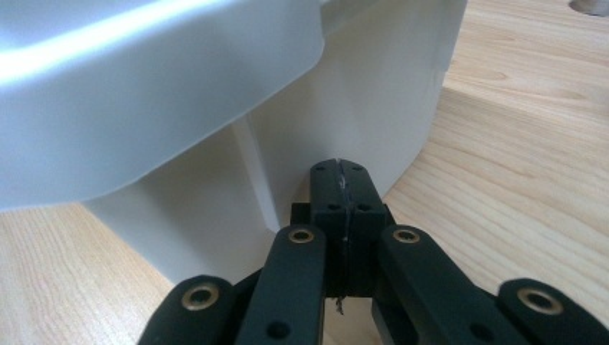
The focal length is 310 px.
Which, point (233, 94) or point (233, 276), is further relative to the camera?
point (233, 276)

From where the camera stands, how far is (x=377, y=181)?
0.547 feet

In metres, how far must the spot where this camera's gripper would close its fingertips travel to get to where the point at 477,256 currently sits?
0.092

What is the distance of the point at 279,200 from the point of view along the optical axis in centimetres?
9.3

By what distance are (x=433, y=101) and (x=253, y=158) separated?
140 millimetres

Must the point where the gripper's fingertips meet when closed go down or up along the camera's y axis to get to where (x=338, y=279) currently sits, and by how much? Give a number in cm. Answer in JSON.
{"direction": "down", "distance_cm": 2.1}

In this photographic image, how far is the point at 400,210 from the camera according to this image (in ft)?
0.567

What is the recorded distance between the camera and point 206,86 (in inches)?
2.21

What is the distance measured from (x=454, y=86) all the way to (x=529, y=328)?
22.9cm

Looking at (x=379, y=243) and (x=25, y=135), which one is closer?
(x=25, y=135)

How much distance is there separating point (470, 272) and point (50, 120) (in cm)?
16.3

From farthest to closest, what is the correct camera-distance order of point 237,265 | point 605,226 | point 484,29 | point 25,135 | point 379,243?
point 484,29
point 605,226
point 237,265
point 379,243
point 25,135

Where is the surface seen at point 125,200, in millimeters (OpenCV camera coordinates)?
(-36, 6, 64)

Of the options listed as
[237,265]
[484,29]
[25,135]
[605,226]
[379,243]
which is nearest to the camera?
[25,135]

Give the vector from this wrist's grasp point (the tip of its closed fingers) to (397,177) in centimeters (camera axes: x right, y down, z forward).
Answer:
(4.6, -0.3, 7.2)

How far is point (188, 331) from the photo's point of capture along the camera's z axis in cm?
5.0

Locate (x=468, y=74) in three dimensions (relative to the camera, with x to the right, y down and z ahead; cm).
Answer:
(13.4, -8.0, 25.3)

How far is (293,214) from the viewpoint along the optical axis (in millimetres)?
90

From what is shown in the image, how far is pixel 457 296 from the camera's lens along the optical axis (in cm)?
5.4

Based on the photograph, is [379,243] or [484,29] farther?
[484,29]

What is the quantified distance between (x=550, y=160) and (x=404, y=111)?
104 mm

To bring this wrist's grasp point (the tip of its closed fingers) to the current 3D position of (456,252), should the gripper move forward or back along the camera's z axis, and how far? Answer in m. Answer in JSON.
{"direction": "forward", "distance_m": 0.041}

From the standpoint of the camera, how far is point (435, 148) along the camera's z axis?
0.660 ft

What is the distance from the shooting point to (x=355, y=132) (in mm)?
118

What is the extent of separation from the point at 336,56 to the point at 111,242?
0.170m

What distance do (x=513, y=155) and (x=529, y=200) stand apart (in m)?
0.034

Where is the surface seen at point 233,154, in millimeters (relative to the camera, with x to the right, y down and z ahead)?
(-17, -4, 77)
